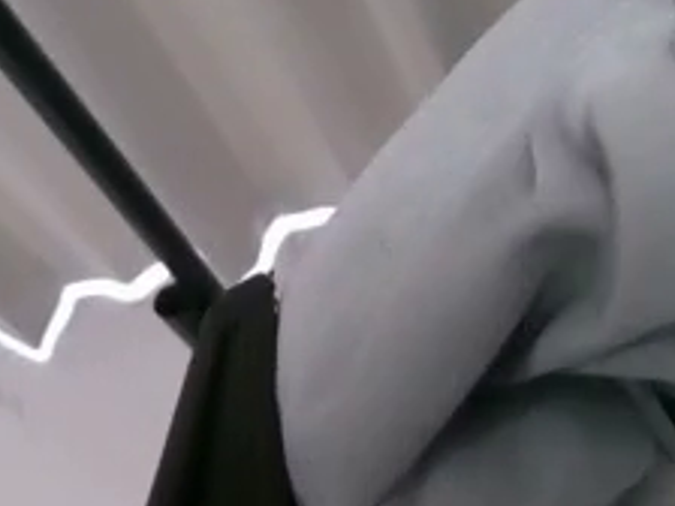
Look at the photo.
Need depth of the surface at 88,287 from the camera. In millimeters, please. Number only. 1641
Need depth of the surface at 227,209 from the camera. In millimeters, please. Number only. 1529
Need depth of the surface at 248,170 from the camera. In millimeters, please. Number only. 1500
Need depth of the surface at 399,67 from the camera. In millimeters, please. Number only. 1378
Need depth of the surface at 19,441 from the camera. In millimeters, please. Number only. 1571
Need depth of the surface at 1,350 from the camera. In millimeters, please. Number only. 1668
